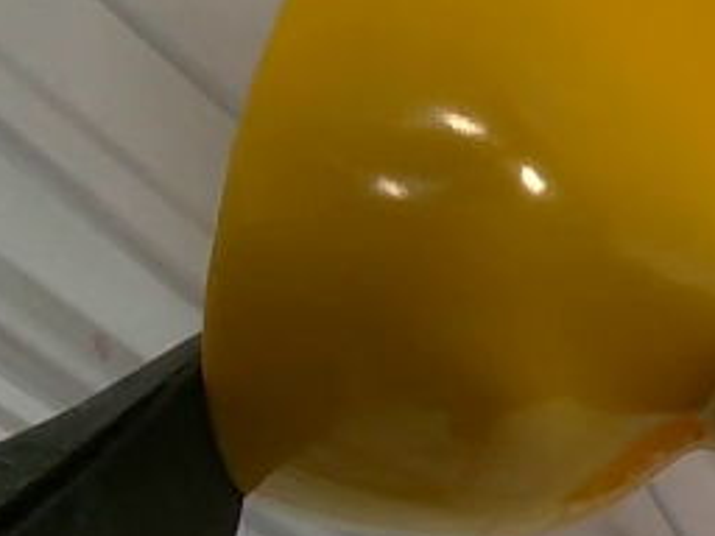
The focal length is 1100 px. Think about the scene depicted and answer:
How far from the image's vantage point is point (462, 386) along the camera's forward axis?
0.12 m

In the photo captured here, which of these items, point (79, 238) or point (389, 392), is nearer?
point (389, 392)

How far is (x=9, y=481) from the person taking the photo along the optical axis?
3.85 inches

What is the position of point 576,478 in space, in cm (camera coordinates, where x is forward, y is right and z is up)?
(12.9, 2.6, -2.5)

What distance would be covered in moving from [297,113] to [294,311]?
0.02 meters

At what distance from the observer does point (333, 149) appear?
0.372ft

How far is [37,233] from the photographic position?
0.716ft

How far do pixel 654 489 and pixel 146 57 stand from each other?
0.540 ft

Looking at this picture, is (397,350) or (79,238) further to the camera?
(79,238)

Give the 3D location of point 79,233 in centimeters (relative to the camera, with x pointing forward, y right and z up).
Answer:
(22.0, -5.2, 0.7)

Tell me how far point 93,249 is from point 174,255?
0.01m

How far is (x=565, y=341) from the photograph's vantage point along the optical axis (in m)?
0.12

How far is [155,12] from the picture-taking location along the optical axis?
212 mm

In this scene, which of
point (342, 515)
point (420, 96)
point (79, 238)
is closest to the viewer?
point (420, 96)

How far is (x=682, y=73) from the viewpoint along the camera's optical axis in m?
0.12

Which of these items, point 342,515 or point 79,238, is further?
point 79,238

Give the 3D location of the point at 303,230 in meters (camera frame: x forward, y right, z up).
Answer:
(0.116, -0.005, 0.004)

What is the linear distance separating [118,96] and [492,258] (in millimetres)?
120

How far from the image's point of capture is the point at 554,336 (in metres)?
0.12

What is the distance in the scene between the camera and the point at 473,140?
112 millimetres

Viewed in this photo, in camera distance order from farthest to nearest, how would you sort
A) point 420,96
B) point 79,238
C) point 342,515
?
1. point 79,238
2. point 342,515
3. point 420,96

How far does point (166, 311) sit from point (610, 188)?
13.3cm

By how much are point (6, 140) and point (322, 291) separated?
11.5 centimetres
